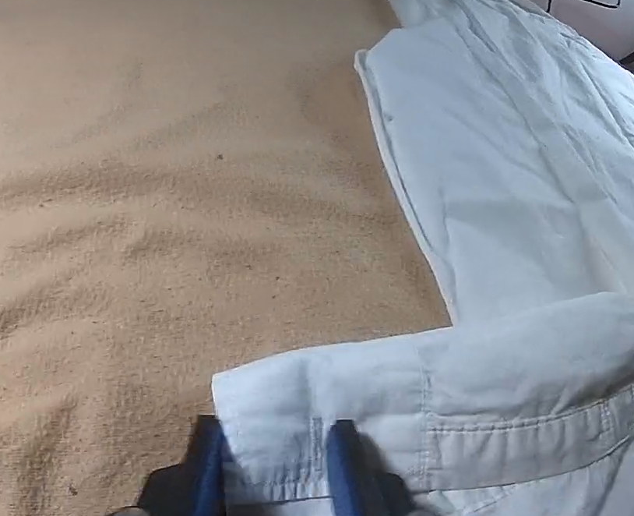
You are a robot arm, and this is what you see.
**How long would a straight line from the surface at (75, 257) to the surface at (418, 137) be?**
Between the surface at (75, 257) and the surface at (418, 137), the distance is 14.7 centimetres.

**Check which of the surface at (113, 454) and the surface at (371, 205) is farther from the camera.**
Of the pair the surface at (113, 454) and the surface at (371, 205), the one farther out is the surface at (371, 205).

**Locate a tan towel and estimate the distance from the camera (cm). Not visible? Then just say 'not visible'.**
(106, 231), 14.4 centimetres

**At which pixel can you see a white shirt, and how far away, in cm? Not visible? Then just say 'not visible'.**
(573, 231), 21.1 centimetres

